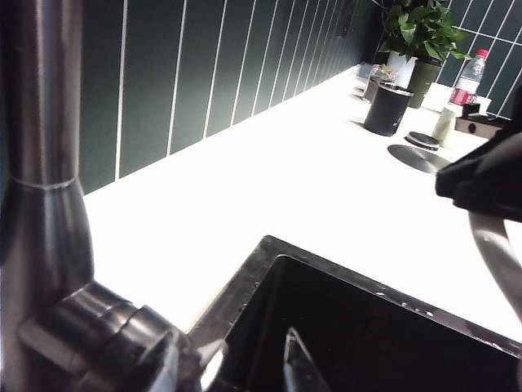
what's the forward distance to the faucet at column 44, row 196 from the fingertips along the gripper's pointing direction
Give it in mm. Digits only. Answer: 61
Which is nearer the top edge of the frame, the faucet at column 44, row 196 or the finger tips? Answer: the faucet at column 44, row 196
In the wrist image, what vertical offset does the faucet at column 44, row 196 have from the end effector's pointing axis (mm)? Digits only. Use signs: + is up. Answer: +10
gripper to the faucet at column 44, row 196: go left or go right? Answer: left
